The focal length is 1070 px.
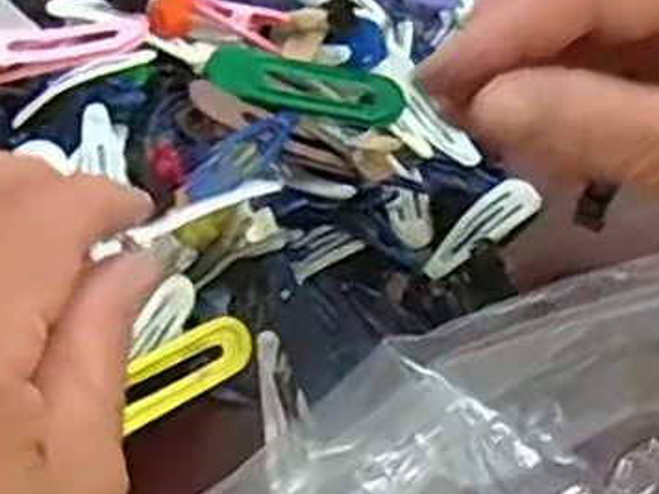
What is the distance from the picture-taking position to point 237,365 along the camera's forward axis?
0.289 meters

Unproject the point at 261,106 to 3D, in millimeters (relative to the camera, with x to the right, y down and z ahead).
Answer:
(-19, -41, 309)

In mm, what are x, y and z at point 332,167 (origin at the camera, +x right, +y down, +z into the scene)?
(1, -23, 305)

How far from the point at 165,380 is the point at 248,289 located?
0.122ft

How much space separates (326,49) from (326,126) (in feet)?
0.099

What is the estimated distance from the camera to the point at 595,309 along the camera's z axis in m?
0.223

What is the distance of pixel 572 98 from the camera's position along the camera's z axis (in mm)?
225

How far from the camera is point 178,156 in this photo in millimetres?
288

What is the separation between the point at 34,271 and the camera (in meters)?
0.199

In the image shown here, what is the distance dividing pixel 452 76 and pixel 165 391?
0.357ft

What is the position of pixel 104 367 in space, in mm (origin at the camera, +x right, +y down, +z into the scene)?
(-46, 24, 225)

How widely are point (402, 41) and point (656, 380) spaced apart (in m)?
0.162

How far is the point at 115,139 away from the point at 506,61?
0.113 meters

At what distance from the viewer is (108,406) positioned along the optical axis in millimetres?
222

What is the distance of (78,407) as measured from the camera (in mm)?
214

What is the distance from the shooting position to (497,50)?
0.768 ft

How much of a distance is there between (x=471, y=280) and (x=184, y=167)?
8.8 centimetres

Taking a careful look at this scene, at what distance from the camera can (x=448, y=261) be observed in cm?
31.3
